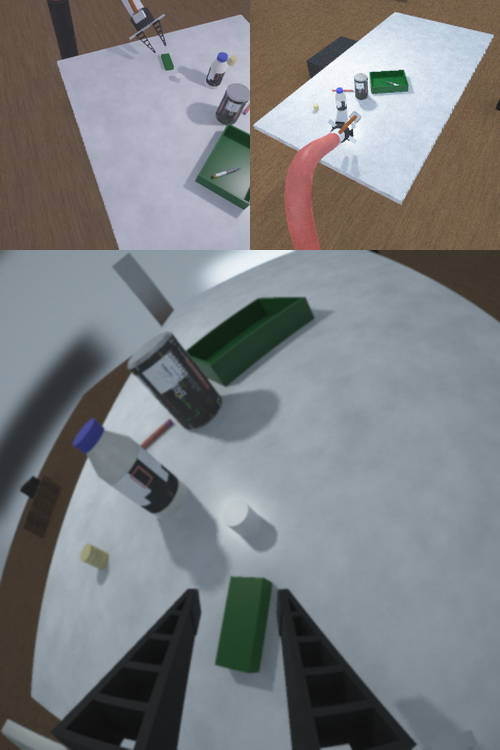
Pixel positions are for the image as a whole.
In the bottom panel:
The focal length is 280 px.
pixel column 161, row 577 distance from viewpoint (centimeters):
25.3
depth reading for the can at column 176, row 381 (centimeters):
28.7
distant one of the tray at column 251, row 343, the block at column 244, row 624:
tray
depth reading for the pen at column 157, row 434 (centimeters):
38.5
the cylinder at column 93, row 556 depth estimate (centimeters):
29.1
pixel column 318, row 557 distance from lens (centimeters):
19.1
